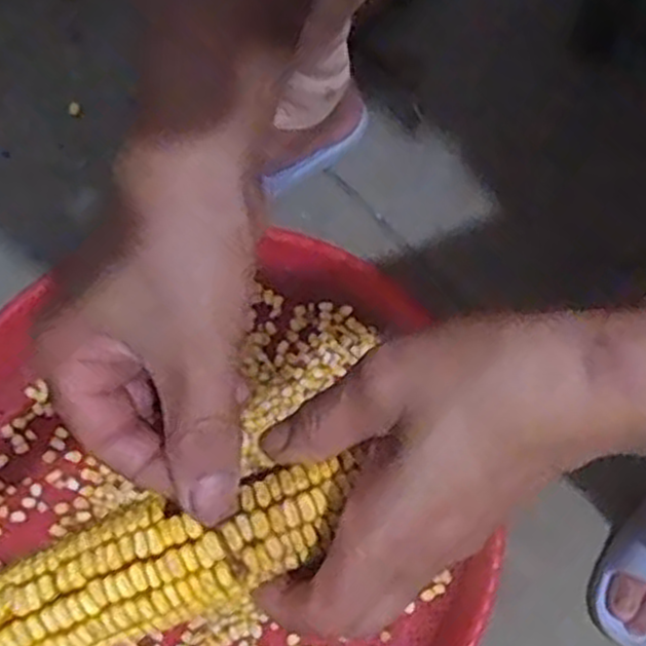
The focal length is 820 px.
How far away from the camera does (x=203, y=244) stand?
10.56 inches

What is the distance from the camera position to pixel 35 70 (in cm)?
84.3

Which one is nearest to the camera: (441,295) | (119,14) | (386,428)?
(386,428)

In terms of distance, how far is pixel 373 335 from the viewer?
741 mm

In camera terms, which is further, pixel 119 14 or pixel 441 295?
pixel 119 14

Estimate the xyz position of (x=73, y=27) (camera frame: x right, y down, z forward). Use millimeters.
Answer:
(-236, -287, 842)

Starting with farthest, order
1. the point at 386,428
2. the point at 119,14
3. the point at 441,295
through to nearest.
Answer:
1. the point at 119,14
2. the point at 441,295
3. the point at 386,428

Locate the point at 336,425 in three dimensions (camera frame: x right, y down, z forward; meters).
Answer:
(0.006, 0.035, 0.276)

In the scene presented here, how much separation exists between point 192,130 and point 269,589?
6.28 inches

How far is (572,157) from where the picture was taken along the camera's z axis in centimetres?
76.5

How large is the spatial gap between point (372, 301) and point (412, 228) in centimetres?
8.3

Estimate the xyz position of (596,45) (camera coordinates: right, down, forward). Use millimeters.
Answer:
(264, -265, 761)

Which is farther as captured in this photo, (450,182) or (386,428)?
(450,182)

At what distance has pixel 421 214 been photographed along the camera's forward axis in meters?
0.776

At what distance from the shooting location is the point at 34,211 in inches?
31.61

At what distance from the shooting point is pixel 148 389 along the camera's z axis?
1.048ft

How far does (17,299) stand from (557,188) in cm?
49.8

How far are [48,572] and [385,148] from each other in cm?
58.1

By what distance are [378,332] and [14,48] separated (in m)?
0.454

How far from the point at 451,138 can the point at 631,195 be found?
18.3cm

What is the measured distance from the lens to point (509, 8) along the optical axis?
77.9cm

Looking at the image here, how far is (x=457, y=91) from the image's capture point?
788 mm

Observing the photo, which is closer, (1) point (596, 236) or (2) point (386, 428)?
(2) point (386, 428)
